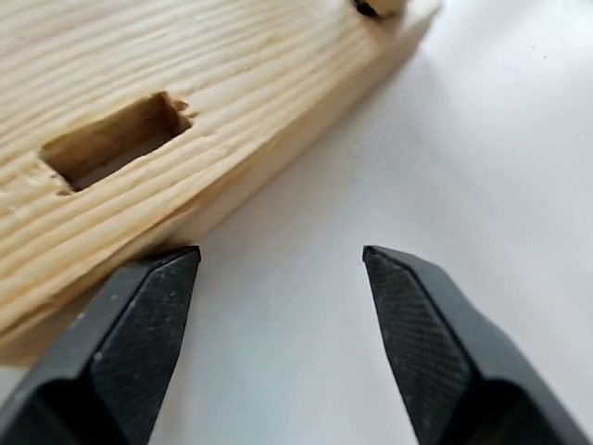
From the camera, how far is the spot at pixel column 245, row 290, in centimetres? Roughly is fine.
approx. 10 cm
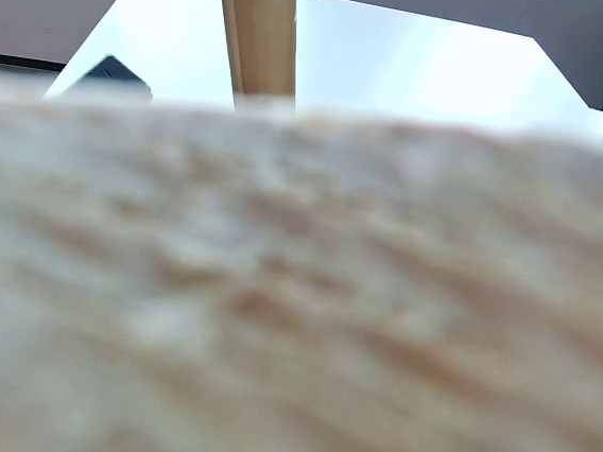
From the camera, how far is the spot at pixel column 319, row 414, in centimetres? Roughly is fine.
approx. 7 cm
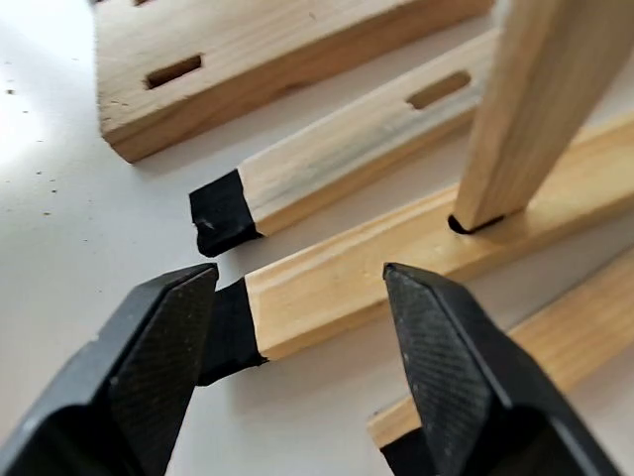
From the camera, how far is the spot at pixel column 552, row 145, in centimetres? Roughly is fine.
approx. 8 cm
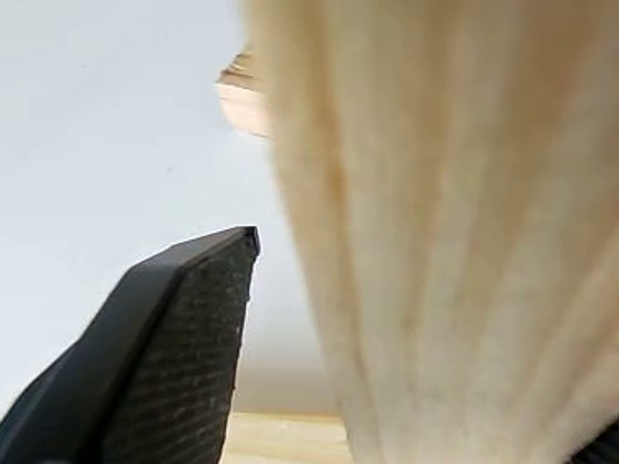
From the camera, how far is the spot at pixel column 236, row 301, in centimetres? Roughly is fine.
approx. 9 cm
